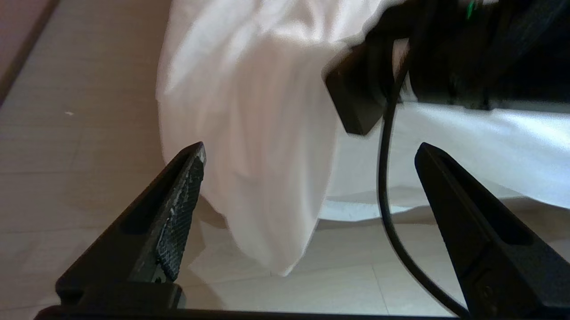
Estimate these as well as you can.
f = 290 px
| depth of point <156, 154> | 1.07 m |
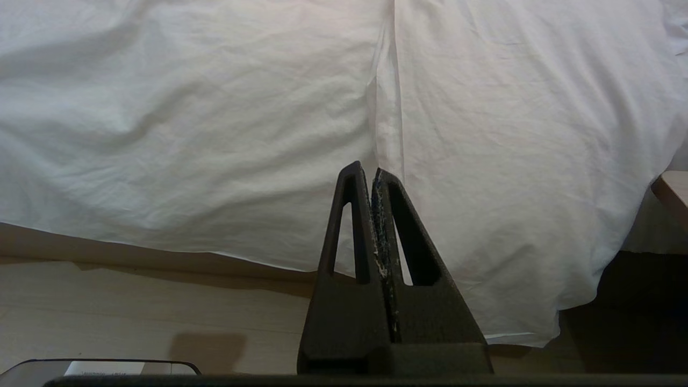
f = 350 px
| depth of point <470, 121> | 0.36 m |
